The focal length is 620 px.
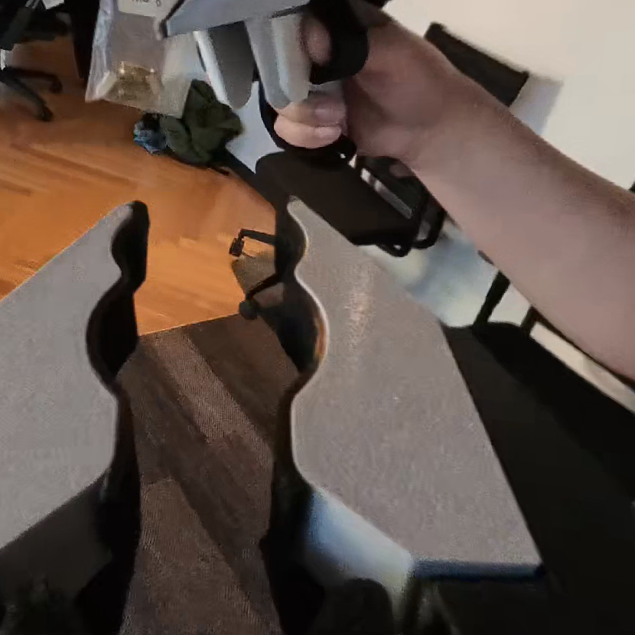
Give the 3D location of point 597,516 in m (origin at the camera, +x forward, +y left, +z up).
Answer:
(0.076, -0.029, -0.021)

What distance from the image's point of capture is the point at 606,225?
1.213 ft

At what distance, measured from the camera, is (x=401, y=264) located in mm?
2486

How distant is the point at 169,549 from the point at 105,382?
4.798ft

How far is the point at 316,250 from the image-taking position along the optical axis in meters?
0.113

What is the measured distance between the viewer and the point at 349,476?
2.97 inches

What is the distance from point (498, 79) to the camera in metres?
1.939

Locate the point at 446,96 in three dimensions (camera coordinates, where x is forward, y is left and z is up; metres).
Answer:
(0.325, -0.063, 0.117)

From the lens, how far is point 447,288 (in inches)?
93.16

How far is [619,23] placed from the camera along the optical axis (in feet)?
5.874

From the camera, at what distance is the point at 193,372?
1.856m

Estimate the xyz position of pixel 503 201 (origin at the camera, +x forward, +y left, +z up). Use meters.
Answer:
(0.362, -0.099, 0.068)

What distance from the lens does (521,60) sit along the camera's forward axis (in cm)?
198.0
